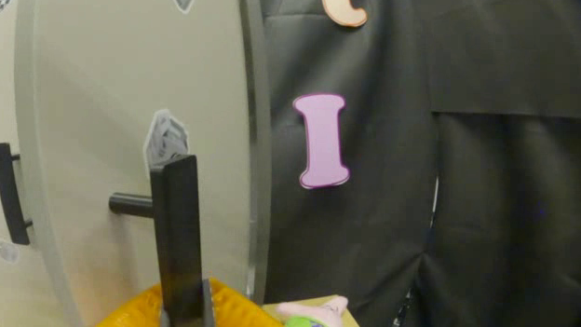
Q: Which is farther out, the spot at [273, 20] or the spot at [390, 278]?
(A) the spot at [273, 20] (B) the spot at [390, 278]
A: B
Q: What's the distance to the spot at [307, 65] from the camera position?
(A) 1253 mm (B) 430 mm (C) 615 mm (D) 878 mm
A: D
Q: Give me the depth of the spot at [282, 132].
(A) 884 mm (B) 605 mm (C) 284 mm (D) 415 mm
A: A
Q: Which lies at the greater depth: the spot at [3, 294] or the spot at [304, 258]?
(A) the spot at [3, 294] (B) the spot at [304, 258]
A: B
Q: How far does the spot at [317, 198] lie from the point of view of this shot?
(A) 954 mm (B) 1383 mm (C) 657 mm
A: A
